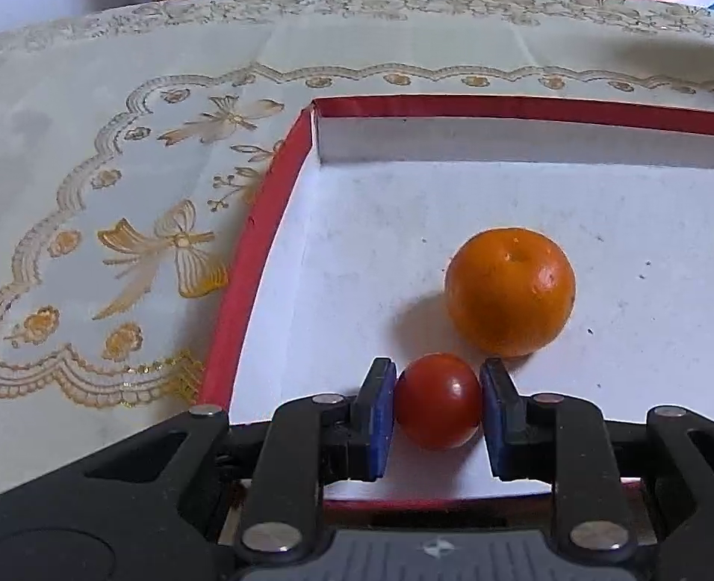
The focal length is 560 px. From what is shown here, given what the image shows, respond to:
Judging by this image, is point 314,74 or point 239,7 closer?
point 314,74

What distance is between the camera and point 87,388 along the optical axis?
184mm

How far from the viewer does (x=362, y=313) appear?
0.204 meters

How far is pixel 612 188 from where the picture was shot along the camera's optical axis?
0.823ft

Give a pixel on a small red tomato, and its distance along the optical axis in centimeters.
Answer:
[441, 401], 13.5 centimeters

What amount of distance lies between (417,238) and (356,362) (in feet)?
0.222

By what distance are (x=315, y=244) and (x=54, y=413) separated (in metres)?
0.125

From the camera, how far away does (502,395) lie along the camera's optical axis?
116mm

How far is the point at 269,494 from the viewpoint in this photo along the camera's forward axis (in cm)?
7.5

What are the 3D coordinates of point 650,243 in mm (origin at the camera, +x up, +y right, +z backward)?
(19, 128, -222)

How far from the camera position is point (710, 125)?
24.7 centimetres

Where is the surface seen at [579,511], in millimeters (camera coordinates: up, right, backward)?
(-30, 28, -66)

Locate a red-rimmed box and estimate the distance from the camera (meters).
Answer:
(264, 257), 0.196 meters

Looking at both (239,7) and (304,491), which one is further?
(239,7)

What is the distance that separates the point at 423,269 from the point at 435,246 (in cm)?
1.5

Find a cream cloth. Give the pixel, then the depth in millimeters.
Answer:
[69,160], 301 millimeters

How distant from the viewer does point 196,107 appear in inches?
13.34

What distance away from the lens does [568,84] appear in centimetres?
34.4

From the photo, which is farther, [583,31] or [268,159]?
[583,31]

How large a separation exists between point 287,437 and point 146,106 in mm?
320
